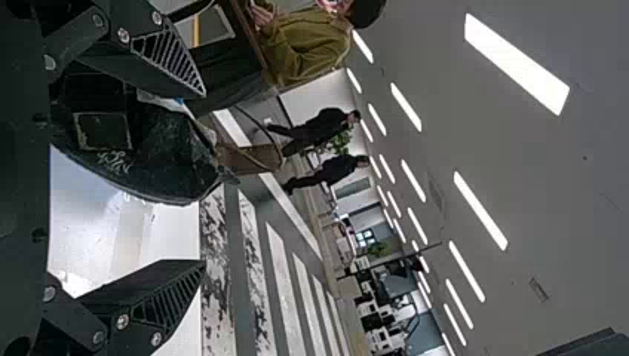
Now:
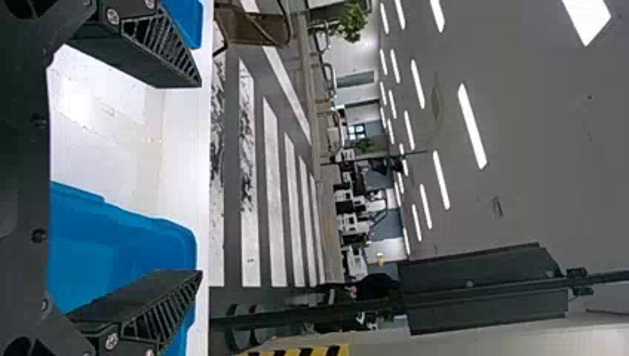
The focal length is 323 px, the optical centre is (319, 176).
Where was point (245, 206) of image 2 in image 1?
[261, 345]
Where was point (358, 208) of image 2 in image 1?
[386, 320]
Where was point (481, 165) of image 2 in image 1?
[502, 246]
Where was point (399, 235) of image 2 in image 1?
[440, 343]
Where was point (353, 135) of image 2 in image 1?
[363, 242]
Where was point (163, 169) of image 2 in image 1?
hidden
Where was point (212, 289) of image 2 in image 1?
out of view
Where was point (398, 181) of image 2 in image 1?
[421, 281]
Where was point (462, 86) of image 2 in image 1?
[456, 173]
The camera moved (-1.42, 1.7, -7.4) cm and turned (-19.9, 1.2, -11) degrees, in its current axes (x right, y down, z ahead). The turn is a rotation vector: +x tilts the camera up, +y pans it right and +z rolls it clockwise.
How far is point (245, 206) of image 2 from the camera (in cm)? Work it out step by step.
In image 1: (261, 345)
Lens distortion: small
Without the rotation = (261, 345) rotated by (19.9, -1.2, 11) degrees = (242, 208)
Shift in x = 242 - 245 = -3 px, too small to triangulate
Depth ≈ 285.7 cm
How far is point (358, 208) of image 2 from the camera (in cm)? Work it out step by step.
In image 1: (386, 320)
Lens distortion: small
Without the rotation = (386, 320) rotated by (19.9, -1.2, 11) degrees = (357, 208)
Shift in x = 357 - 358 = -1 px, too small to triangulate
Depth ≈ 742.3 cm
